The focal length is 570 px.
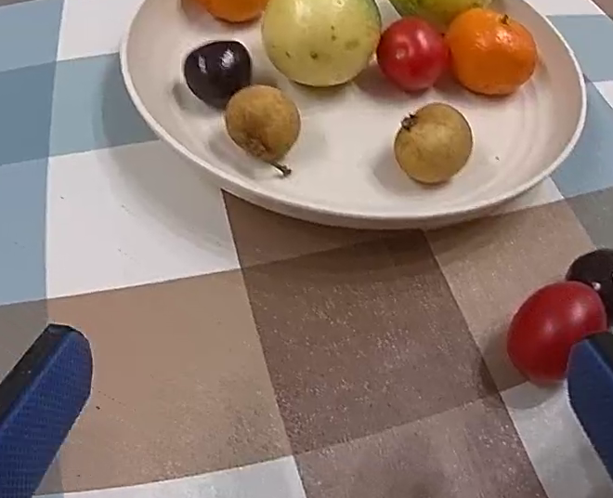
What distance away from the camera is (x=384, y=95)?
0.304m

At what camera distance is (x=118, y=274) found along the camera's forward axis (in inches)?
9.18

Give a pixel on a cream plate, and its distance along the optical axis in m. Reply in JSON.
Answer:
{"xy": [540, 139], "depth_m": 0.282}

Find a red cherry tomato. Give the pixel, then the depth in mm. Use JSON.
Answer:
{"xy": [554, 331], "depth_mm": 190}

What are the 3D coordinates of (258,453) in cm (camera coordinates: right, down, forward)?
(-1.7, 7.4, 19.6)

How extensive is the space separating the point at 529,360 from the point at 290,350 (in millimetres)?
91

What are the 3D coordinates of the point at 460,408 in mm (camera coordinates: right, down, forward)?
(58, 63, 209)

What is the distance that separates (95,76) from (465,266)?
0.228 metres

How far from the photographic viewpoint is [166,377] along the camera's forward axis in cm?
20.9

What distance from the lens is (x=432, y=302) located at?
0.777ft

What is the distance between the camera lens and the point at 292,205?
22.0 centimetres

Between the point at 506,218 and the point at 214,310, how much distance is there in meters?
0.144

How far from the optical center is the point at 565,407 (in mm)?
209

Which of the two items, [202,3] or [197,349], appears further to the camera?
[202,3]

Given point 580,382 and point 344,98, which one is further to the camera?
point 344,98

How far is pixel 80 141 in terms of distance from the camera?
275 millimetres

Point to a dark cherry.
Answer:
(605, 281)

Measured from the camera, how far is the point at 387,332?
22.8 cm

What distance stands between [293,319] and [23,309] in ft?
0.370

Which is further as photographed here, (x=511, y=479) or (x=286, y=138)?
(x=286, y=138)
